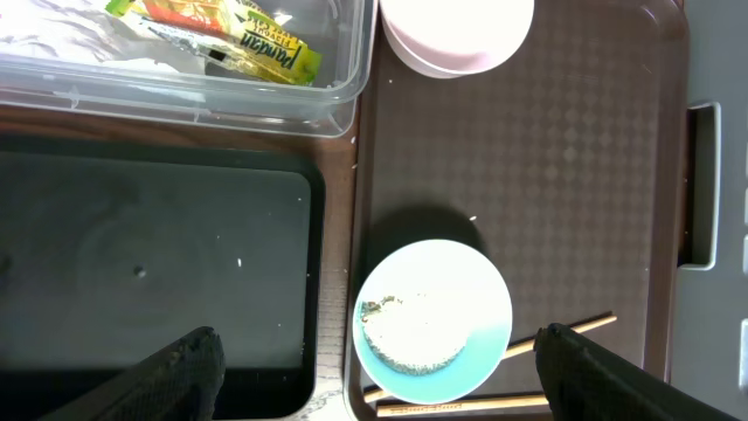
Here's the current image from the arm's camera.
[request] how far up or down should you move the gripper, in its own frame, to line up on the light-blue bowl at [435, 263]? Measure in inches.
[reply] Down 4.0 in.
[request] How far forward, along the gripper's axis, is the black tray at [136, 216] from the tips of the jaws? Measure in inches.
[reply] 7.1 in.
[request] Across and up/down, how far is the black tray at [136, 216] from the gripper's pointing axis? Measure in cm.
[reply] Left 18.1 cm, then down 5.7 cm.
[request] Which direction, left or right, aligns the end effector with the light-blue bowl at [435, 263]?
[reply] Right.
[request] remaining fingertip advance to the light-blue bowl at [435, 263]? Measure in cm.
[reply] 18.6 cm.
